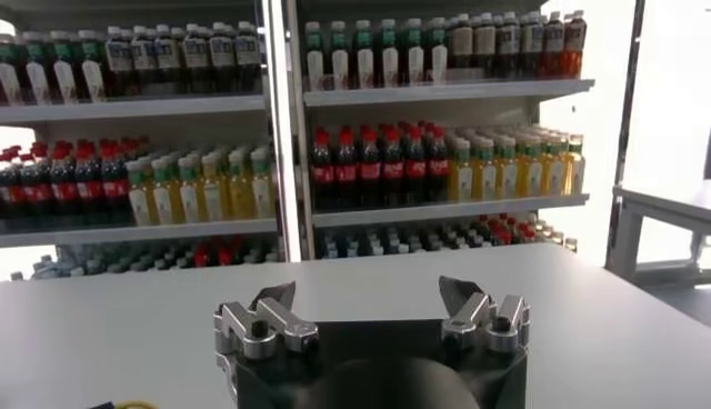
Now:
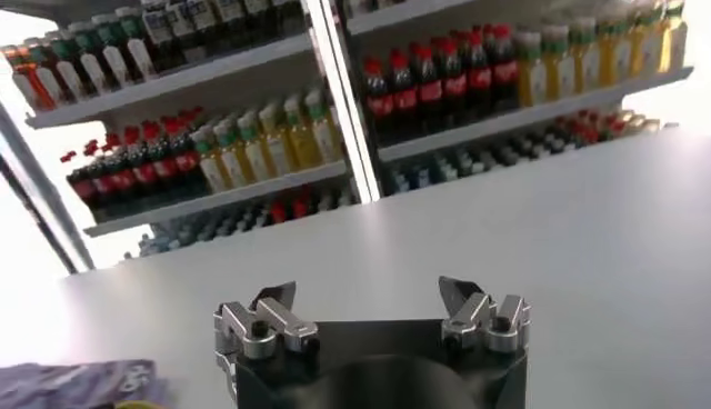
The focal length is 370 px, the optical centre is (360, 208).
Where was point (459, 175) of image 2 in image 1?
[385, 252]
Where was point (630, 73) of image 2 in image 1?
[541, 190]
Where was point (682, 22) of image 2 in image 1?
[582, 157]
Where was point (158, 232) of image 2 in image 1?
[62, 256]
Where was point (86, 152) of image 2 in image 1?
[2, 157]
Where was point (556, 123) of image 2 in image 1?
[479, 221]
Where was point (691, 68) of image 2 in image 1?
[588, 195]
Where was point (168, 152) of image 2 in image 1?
[97, 175]
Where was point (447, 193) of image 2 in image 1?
[350, 269]
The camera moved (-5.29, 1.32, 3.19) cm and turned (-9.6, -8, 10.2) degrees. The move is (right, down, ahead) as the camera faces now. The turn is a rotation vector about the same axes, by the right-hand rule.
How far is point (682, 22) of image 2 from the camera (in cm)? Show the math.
Match in image 1: (582, 157)
Lens distortion: small
Corrected for the turn = (582, 157) rotated by (9.6, 8, -10.2) degrees = (652, 32)
Shift in x = 652 - 682 = -30 px
Pixels from centre = 652 - 360 = 292 px
Depth = (focal length * move right - pixels from centre * move ahead) / shift = (370 * (-5.29) - 292 * 3.19) / (-30) = (-1957.3 - 931.48) / (-30) = -2888.78 / (-30) = 96.3 cm
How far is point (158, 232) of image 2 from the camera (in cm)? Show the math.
Match in image 1: (62, 256)
Lens distortion: small
Corrected for the turn = (62, 256) rotated by (9.6, 8, -10.2) degrees = (149, 235)
Shift in x = 149 - 158 = -9 px, too small to triangulate
Depth: about 138.6 cm
